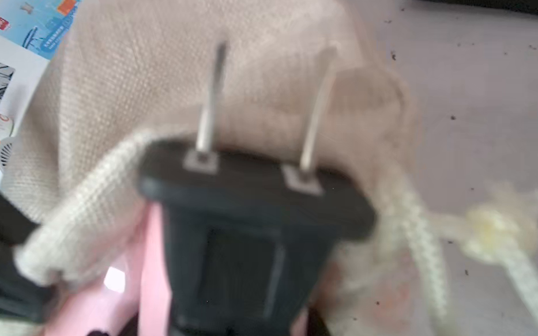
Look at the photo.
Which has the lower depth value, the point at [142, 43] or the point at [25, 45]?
The point at [142, 43].

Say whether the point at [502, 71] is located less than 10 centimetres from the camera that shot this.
No.

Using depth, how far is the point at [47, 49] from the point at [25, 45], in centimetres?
~2.8 centimetres.

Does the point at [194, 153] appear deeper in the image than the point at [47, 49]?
No.

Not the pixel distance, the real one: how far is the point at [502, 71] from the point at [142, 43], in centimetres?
~19.9 centimetres.

